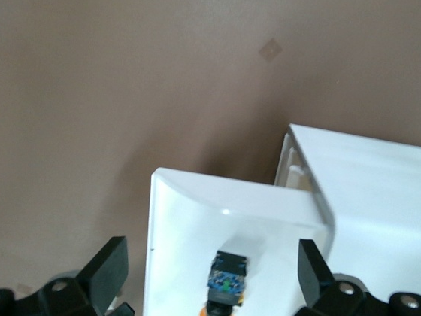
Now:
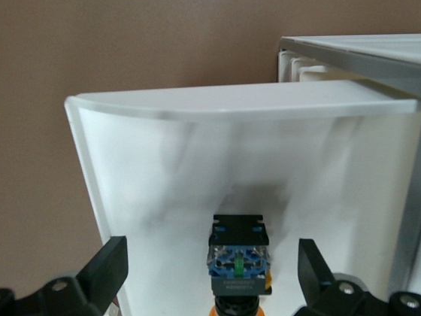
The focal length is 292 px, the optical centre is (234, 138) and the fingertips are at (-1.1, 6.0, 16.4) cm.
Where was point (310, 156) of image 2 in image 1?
[280, 232]
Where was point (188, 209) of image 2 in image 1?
[202, 244]
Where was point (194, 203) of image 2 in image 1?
[207, 241]
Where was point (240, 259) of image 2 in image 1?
[228, 281]
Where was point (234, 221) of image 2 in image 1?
[228, 257]
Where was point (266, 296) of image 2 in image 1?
[237, 308]
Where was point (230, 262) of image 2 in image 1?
[221, 281]
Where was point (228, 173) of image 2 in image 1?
[231, 229]
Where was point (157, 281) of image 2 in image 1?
[171, 283]
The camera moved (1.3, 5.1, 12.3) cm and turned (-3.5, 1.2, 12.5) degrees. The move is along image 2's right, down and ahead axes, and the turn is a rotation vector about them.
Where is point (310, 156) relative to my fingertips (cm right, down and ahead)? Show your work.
Match in image 1: (280, 232)
Lens distortion: small
Corrected for the turn = (280, 232) rotated by (3.5, -1.2, -12.5) degrees = (290, 201)
Disparity in y = 201 - 156 = 45 px
Pixels from centre = 201 - 138 = 63 px
Depth = (focal length × move down - pixels from centre × move ahead) / disparity = (292 × 5.1 - 63 × 12.3) / 45 = (1489.2 - 774.9) / 45 = 714.3 / 45 = 15.9 cm
Right of the camera = (x - centre x) × depth / focal length = (310 - 234) × 15.9 / 292 = 4.1 cm
Down from the camera = (y - centre y) × depth / focal length = (156 - 138) × 15.9 / 292 = 1.0 cm
Offset = (right, down, depth) - fingertips = (4.1, 1.0, 15.9) - (-1.1, 6.0, 16.4) = (5.2, -5.0, -0.5) cm
Between the fingers? no
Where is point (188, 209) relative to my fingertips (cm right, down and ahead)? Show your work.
Match in image 1: (202, 244)
Lens distortion: small
Corrected for the turn = (202, 244) rotated by (3.5, -1.2, -12.5) degrees = (218, 229)
Disparity in x = 218 - 188 = 30 px
Pixels from centre = 218 - 234 = -16 px
Depth = (focal length × move right - pixels from centre × move ahead) / disparity = (292 × 1.3 - (-16) × 12.3) / 30 = (379.6 - (-196.8)) / 30 = 576.4 / 30 = 19.2 cm
Right of the camera = (x - centre x) × depth / focal length = (188 - 234) × 19.2 / 292 = -3.0 cm
Down from the camera = (y - centre y) × depth / focal length = (209 - 138) × 19.2 / 292 = 4.7 cm
Offset = (right, down, depth) - fingertips = (-3.0, 4.7, 19.2) - (-1.1, 6.0, 16.4) = (-1.9, -1.3, 2.8) cm
Between the fingers? no
